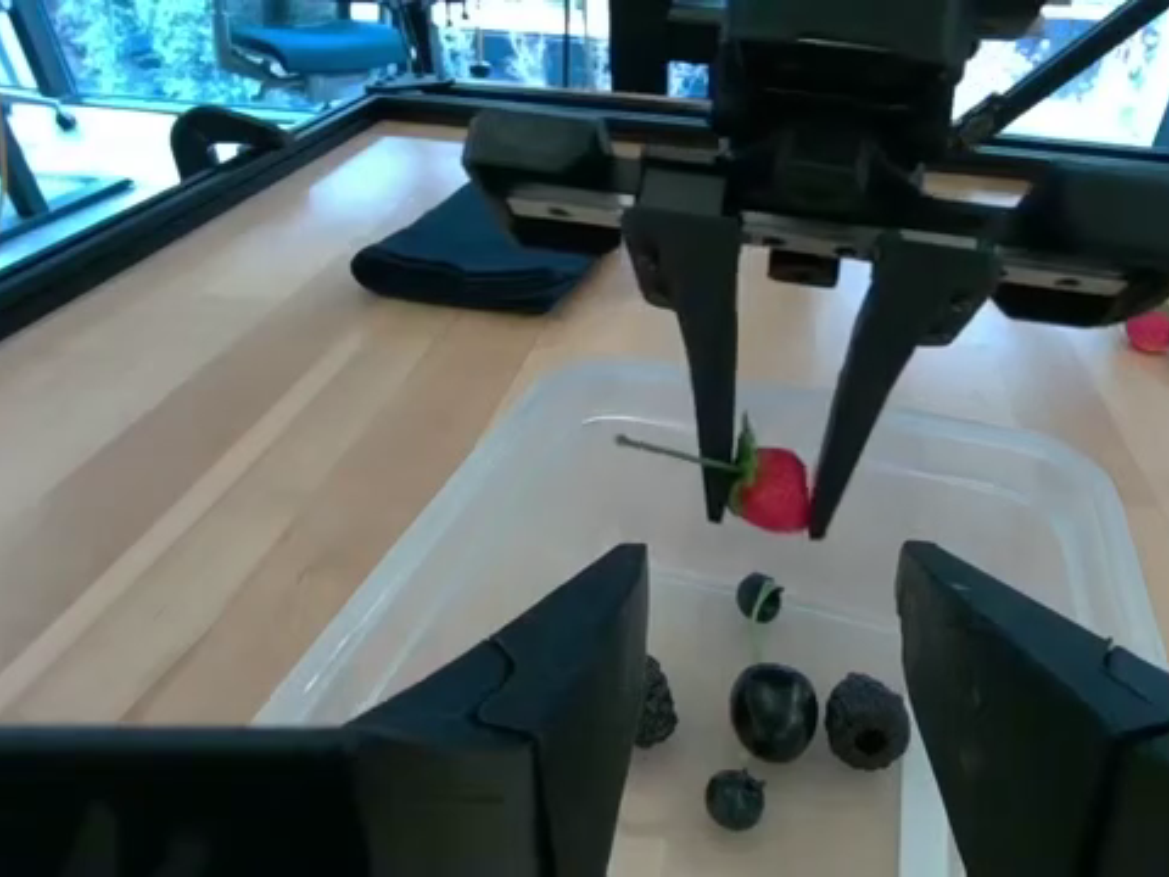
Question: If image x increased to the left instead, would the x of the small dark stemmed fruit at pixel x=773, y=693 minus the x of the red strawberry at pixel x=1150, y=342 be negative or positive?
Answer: positive

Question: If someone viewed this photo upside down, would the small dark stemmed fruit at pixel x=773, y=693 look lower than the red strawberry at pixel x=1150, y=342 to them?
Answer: no

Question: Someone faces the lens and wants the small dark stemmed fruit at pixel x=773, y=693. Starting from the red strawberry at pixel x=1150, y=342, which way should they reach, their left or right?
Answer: right

